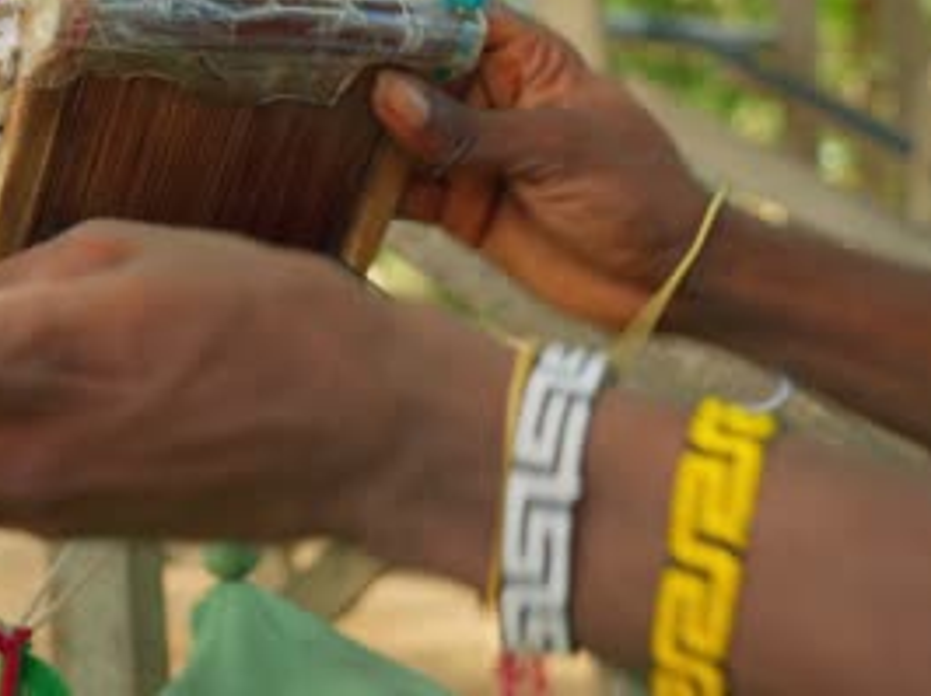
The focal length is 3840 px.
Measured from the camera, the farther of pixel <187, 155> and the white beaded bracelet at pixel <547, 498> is pixel <187, 155>.
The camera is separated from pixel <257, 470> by 31.2 in.
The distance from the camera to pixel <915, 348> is 42.4 in.
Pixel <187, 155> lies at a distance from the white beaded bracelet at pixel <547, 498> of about 10.6 in.
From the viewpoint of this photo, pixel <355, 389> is 31.3 in away.
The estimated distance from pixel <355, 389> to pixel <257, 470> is 1.0 in.
